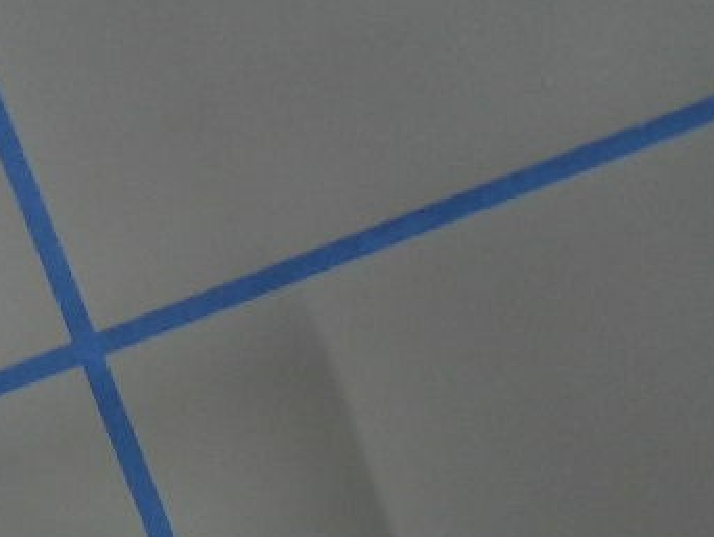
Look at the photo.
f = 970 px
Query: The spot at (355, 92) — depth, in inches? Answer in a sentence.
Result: The depth of the spot at (355, 92) is 15.2 in.
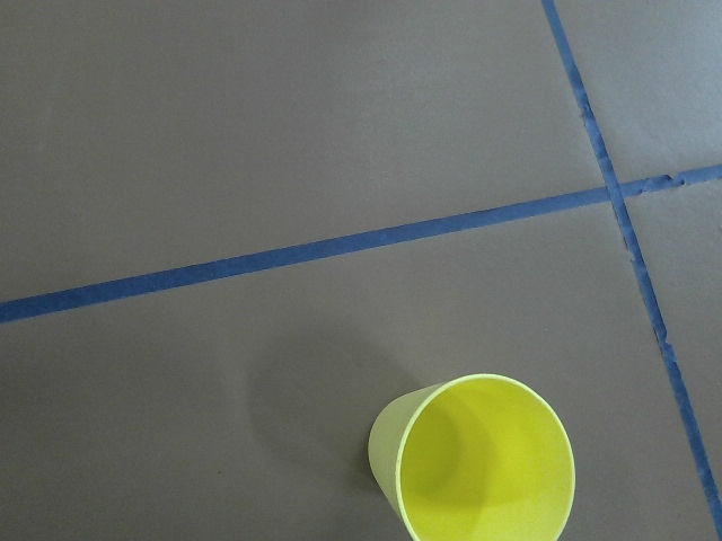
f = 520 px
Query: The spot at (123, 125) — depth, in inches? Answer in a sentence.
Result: The depth of the spot at (123, 125) is 10.8 in.
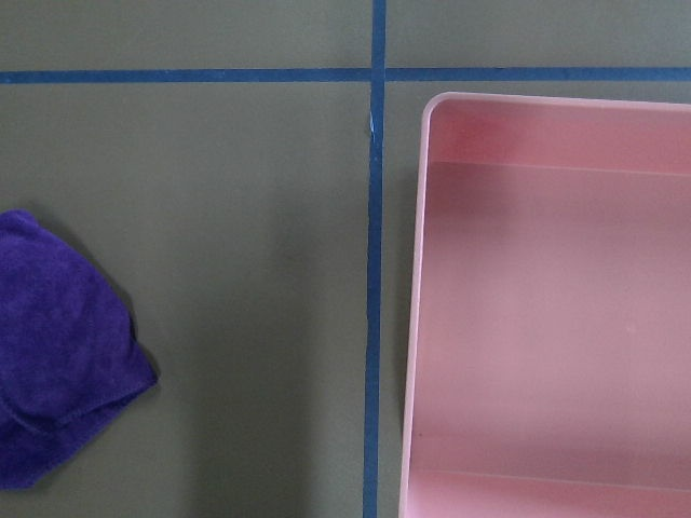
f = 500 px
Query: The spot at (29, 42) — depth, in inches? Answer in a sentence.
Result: The depth of the spot at (29, 42) is 15.5 in.
